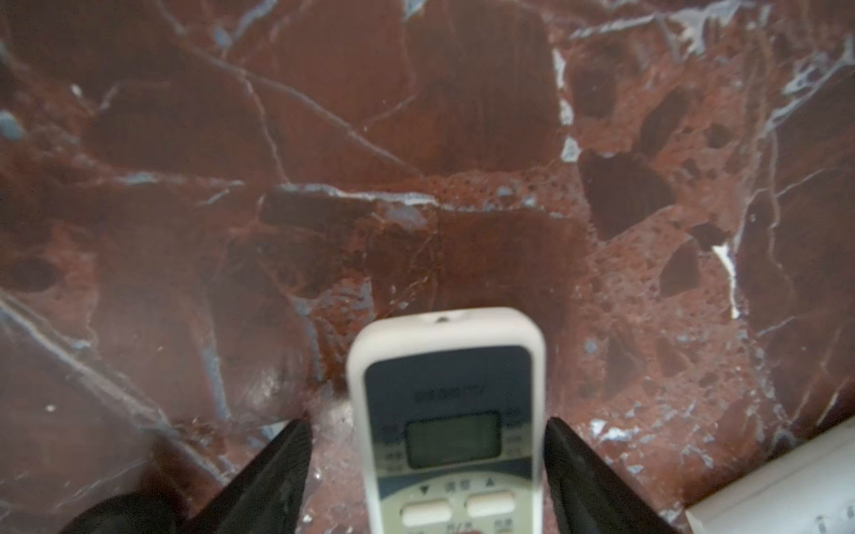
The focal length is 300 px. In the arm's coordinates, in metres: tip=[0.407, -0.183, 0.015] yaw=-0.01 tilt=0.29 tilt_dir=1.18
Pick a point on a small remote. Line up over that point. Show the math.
Small remote: at (446, 416)
Where the gripper would land: (423, 439)
Error right in the picture ≈ 0.006 m
Error up in the picture ≈ 0.015 m
Picture right, in the arm's axes = (cos(yaw), sin(yaw)) = (cos(-0.01), sin(-0.01)) = (1.000, -0.010)
Picture up, in the arm's axes = (-sin(yaw), cos(yaw)) = (0.010, 1.000)
Move = error right × picture right + error up × picture up = 0.006 × (1.000, -0.010) + 0.015 × (0.010, 1.000) = (0.006, 0.015) m
Goal = tip + move = (0.407, -0.183) + (0.006, 0.015) = (0.413, -0.168) m
Distance to move = √(0.006² + 0.015²) = 0.016 m
Lined up before moving (within 0.02 m)? 0.016 < 0.02, so yes
